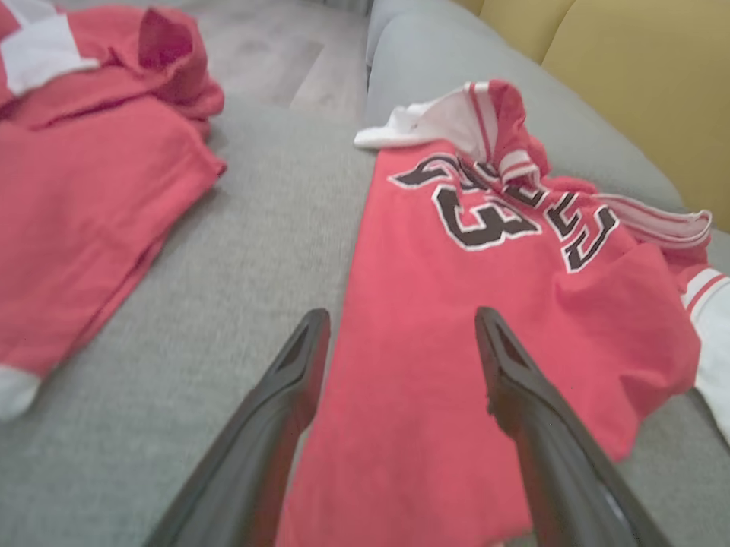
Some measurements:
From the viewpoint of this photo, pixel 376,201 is 20.8 cm away.
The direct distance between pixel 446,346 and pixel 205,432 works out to 8.8 cm.
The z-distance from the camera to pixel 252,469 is 6.3 cm.
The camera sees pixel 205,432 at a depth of 12.3 cm.
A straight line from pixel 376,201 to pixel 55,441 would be 16.4 cm long.
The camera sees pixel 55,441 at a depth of 11.4 cm.
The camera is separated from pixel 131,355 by 13.6 cm.
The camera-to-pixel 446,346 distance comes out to 13.8 cm.
